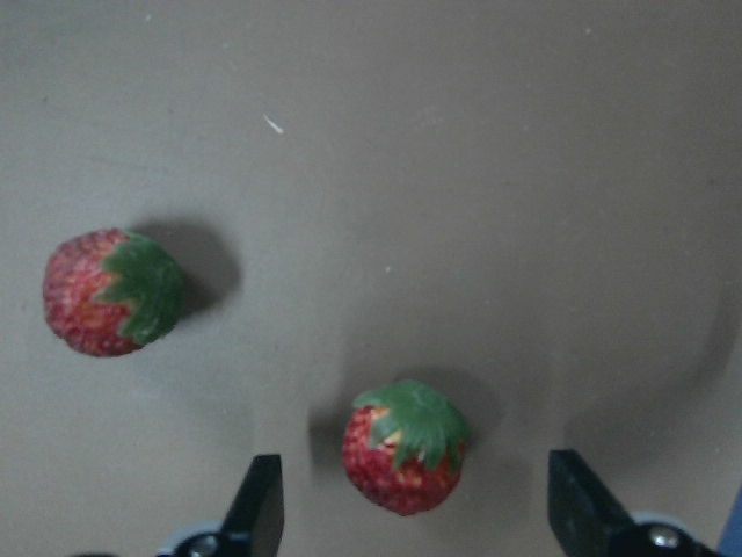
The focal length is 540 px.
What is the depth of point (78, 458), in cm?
16.4
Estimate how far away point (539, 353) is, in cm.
14.5
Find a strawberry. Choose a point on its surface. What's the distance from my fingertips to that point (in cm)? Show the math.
Where the fingertips would meet: at (413, 474), depth ≈ 16.0 cm
Strawberry: at (406, 438), depth ≈ 12.9 cm
Forward = object depth - fingertip depth = 12.9 - 16.0 = -3.1 cm
Right of the fingertips ≈ -0.4 cm
Down from the fingertips ≈ -2.0 cm
Straight-line distance = √(forward² + right² + down²) = √((-3.1)² + (-0.4)² + (-2.0)²) = 3.7 cm
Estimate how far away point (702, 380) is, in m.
0.142
